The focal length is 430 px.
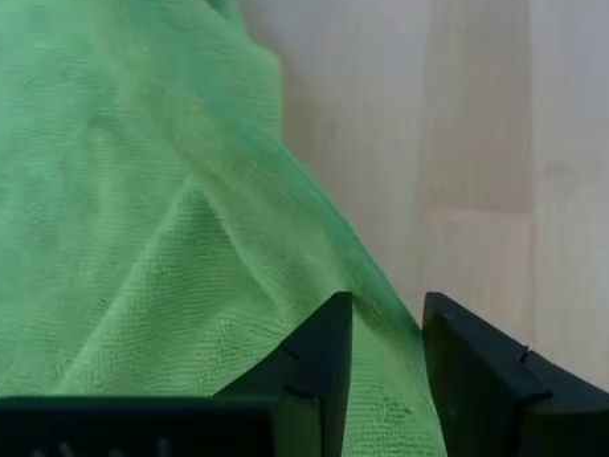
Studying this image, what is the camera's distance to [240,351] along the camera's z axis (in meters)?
0.154

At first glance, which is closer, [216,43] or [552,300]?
[552,300]

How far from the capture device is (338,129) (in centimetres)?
17.9

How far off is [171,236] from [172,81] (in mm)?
61

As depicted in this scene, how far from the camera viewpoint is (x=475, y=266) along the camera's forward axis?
15.5 cm

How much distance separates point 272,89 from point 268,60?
0.043 ft

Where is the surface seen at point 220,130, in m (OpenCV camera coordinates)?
(-0.031, -0.037, 0.165)

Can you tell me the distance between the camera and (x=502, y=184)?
163mm

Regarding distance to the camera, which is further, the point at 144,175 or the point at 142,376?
the point at 144,175

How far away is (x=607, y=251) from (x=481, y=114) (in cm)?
7.3

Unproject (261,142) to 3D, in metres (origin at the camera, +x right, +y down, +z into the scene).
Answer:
(-0.015, -0.032, 0.162)

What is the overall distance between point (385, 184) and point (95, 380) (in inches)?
5.02

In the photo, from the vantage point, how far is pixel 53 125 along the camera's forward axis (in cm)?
19.4

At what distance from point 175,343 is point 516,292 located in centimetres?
12.6

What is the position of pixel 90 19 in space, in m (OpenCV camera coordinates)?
(-0.094, -0.093, 0.200)

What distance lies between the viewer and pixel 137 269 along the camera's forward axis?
0.166 metres

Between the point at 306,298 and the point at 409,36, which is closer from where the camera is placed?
the point at 306,298

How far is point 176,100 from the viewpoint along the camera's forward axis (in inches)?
6.78

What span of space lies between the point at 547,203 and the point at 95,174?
7.16 inches

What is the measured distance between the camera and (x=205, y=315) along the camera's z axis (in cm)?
16.0

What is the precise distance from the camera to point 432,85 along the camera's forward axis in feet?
0.590
